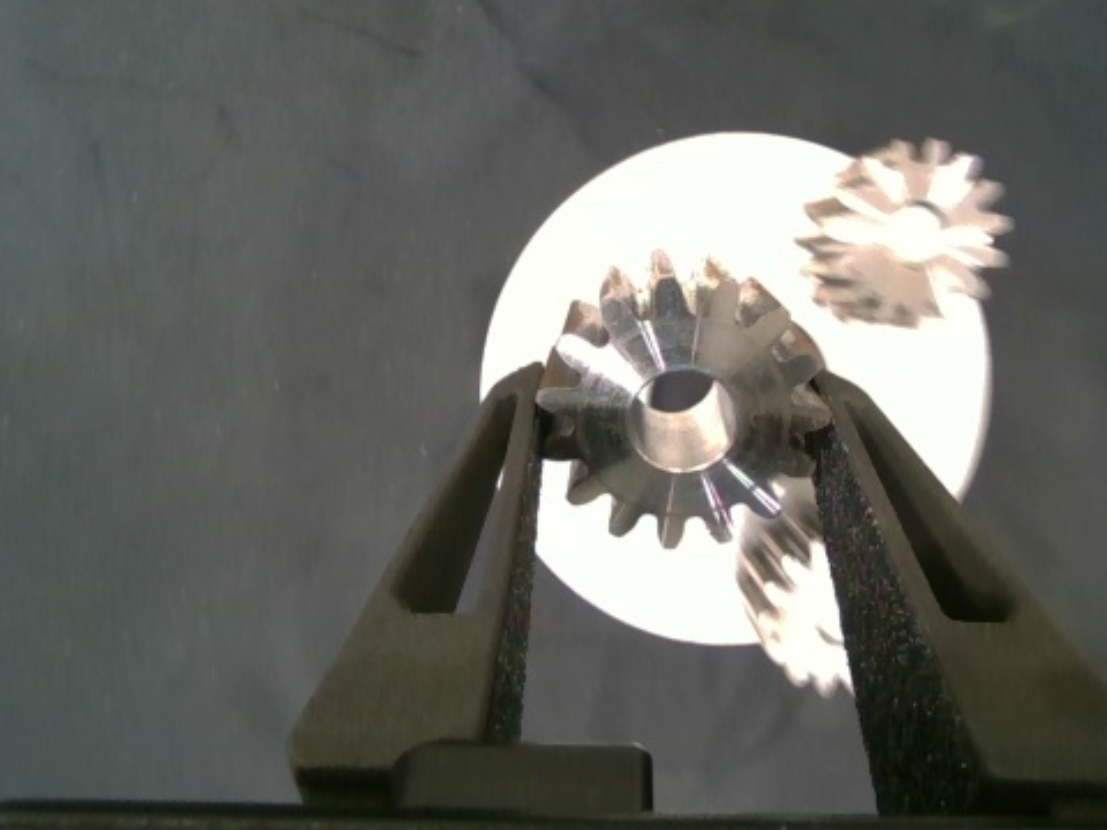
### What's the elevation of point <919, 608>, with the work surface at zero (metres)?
Point <919, 608> is 0.133 metres above the work surface.

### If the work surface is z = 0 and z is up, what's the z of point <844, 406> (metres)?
Relative to the work surface, the height of point <844, 406> is 0.100 metres.

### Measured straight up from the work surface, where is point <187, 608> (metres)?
Measured up from the work surface, point <187, 608> is at 0.000 metres.

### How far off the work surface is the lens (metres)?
The lens's height over the work surface is 0.203 metres.

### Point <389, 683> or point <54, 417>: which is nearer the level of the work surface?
The one that's lower is point <54, 417>.

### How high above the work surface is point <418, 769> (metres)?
Measured up from the work surface, point <418, 769> is at 0.148 metres.

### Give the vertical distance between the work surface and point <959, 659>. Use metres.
Relative to the work surface, the height of point <959, 659> is 0.139 metres.

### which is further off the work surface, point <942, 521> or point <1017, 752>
Of point <942, 521> and point <1017, 752>, point <1017, 752> is higher.

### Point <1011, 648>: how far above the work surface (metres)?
Point <1011, 648> is 0.139 metres above the work surface.

